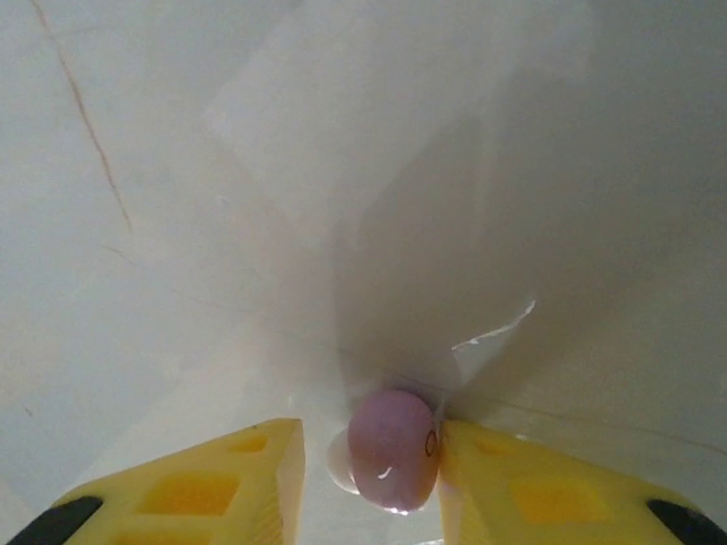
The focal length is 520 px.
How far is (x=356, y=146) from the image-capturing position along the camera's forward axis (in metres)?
0.071

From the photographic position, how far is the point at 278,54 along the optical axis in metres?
0.068

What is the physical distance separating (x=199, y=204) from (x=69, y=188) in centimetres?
3.5

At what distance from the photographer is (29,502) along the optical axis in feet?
0.800

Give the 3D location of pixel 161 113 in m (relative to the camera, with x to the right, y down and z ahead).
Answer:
(-0.033, -0.026, 0.083)

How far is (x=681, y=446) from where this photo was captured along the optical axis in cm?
7.2

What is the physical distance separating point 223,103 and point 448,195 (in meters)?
0.037

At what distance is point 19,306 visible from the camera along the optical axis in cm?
14.2

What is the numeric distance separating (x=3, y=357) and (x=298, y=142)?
0.149m

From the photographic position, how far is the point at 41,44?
8.7 cm

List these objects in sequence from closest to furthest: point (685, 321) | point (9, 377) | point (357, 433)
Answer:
point (685, 321) < point (357, 433) < point (9, 377)

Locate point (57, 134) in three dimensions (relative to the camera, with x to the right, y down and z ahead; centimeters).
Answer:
(-5.9, -2.6, 9.7)

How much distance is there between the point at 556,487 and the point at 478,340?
0.022m

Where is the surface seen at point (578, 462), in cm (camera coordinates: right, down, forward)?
(3.0, 2.7, 7.3)

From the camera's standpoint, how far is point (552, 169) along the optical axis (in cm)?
6.1

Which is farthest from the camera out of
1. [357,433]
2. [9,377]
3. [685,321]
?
[9,377]

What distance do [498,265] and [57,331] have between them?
0.408 feet

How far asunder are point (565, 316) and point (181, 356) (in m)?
0.085

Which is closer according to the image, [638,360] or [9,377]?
[638,360]

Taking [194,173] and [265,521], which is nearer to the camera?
[265,521]

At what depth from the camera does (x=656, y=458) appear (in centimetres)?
7.5

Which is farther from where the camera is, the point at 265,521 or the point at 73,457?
the point at 73,457

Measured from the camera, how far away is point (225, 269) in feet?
0.314
